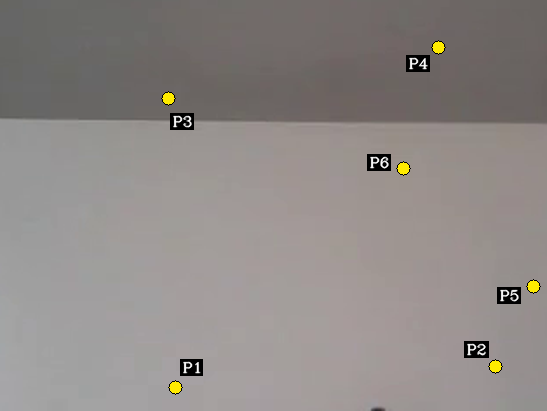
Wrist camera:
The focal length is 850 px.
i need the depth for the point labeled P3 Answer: 84.4 cm.
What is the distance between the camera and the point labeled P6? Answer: 65.9 cm.
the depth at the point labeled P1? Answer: 42.3 cm.
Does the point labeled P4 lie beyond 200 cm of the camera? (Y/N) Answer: N.
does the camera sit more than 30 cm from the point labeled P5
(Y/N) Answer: Y.
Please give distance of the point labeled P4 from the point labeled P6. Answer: 18.7 cm.
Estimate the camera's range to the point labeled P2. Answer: 42.7 cm.
